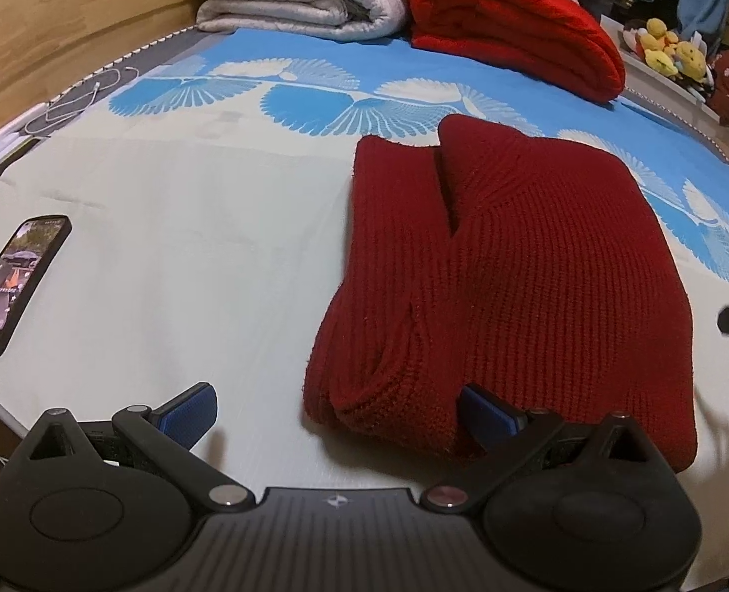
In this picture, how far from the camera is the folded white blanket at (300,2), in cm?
Around 67.2 cm

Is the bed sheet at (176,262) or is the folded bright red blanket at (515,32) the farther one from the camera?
The folded bright red blanket

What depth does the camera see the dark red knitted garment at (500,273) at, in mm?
Around 172 mm

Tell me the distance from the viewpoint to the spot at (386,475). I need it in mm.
Around 177 mm

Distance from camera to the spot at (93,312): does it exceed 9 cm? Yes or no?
Yes

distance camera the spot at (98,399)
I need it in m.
Around 0.178 m

